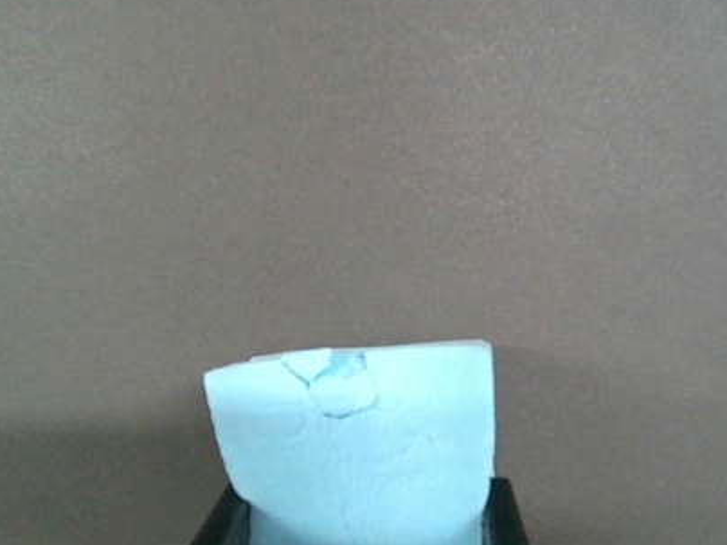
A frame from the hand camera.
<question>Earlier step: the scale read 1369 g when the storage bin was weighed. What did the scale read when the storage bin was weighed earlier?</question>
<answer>The scale read 1369 g.</answer>
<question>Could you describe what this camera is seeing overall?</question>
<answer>A pale, bluish-white object with slightly rounded corners sits at the bottom of the view, with dark gripper parts on either side of it. Behind it is a plain brownish-grey surface with soft shadows. The picture is a little blurry and grainy.</answer>
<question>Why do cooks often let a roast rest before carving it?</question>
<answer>Resting lets the juices settle back through the meat, so less runs out when it is cut.</answer>
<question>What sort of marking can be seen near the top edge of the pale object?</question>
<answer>Thin blue angular lines</answer>
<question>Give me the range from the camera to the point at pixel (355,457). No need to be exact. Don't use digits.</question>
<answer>sixteen centimetres</answer>
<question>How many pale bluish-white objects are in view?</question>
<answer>There is one pale bluish-white object in view.</answer>
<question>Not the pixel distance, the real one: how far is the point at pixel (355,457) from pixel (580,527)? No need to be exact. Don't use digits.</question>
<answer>nine centimetres</answer>
